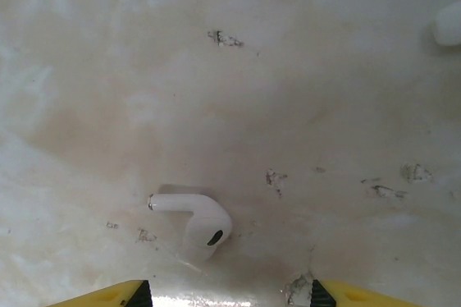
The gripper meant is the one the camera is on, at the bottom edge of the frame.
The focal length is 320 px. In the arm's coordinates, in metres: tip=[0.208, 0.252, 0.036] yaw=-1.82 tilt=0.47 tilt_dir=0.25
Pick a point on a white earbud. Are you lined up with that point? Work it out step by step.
White earbud: at (198, 221)
Spot straight below the gripper: (248, 265)
Gap right in the image ≈ -0.019 m
Gap up in the image ≈ 0.016 m
Image right, in the arm's axes = (cos(yaw), sin(yaw)) = (cos(-1.82), sin(-1.82)) = (-0.247, -0.969)
Image up, in the arm's axes = (-sin(yaw), cos(yaw)) = (0.969, -0.247)
Move = gap right × image right + gap up × image up = -0.019 × (-0.247, -0.969) + 0.016 × (0.969, -0.247) = (0.020, 0.014) m
Target = tip + move = (0.208, 0.252) + (0.020, 0.014) = (0.228, 0.266) m
Distance to move = √(0.020² + 0.014²) = 0.024 m
Lined up (within 0.02 m)? 0.024 ≥ 0.02, so no
